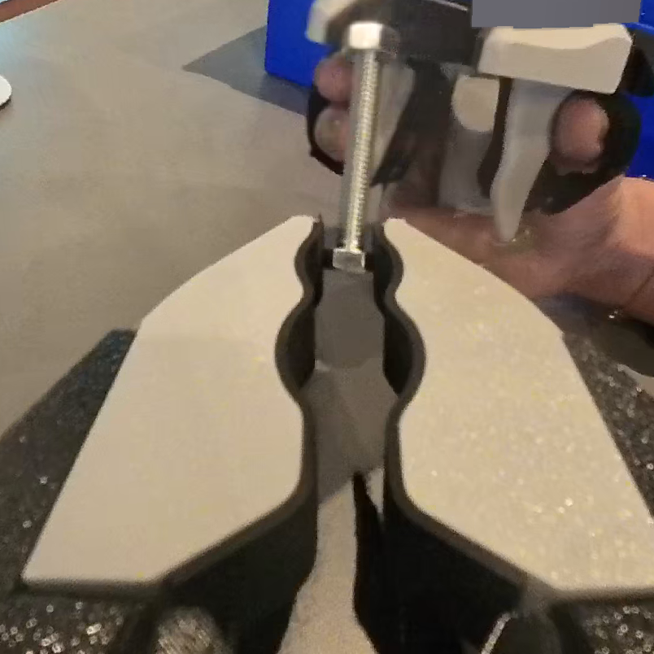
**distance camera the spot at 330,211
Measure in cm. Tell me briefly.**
Around 31.9 centimeters.

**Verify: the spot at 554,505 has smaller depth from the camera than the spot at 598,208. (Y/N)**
Y

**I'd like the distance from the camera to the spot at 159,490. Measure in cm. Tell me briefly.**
About 7.5 centimeters.

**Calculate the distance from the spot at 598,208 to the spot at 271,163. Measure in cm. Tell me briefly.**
Around 16.8 centimeters.

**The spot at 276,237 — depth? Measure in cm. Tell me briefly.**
Somewhere near 11.8 centimeters.

